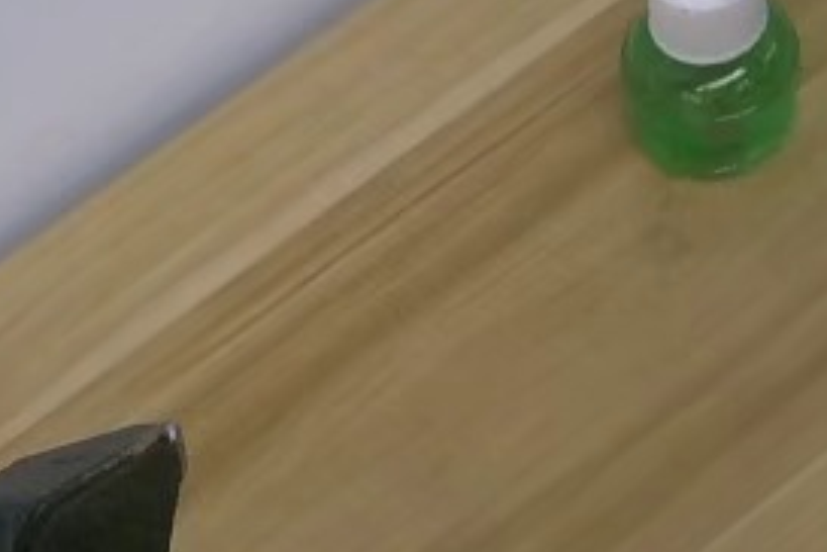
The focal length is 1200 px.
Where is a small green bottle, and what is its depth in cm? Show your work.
Location: (716, 53)
Edge pixels: (634, 25), (792, 25)
Span in the image = 792 − 634 = 158 px
Real span ≈ 3.9 cm
Depth = focal length × real span / span in the image = 1200 × 3.9 / 158 = 29.6 cm
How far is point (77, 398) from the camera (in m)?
0.347
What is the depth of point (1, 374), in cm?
35.7
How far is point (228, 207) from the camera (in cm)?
36.1
